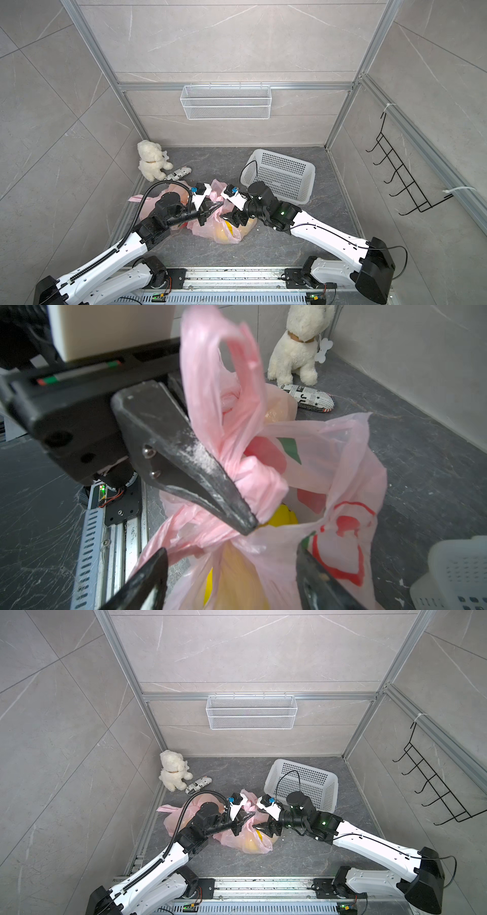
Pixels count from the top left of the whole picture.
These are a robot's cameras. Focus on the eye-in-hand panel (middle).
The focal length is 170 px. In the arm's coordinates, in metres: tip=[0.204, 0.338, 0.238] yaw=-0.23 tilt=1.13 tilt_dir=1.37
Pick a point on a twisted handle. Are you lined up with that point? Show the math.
Twisted handle: at (210, 371)
Spot straight below the gripper: (244, 585)
Offset right in the picture ≈ -0.004 m
Offset up in the picture ≈ 0.039 m
Picture right, in the arm's axes = (cos(yaw), sin(yaw)) = (cos(-0.23), sin(-0.23)) = (0.974, -0.228)
Picture up, in the arm's axes = (-sin(yaw), cos(yaw)) = (0.228, 0.974)
Move = offset right × picture right + offset up × picture up = -0.004 × (0.974, -0.228) + 0.039 × (0.228, 0.974) = (0.005, 0.039) m
Target = tip + move = (0.204, 0.338) + (0.005, 0.039) = (0.209, 0.377) m
Distance to move = √(0.005² + 0.039²) = 0.039 m
Lined up (within 0.02 m)? 0.039 ≥ 0.02, so no
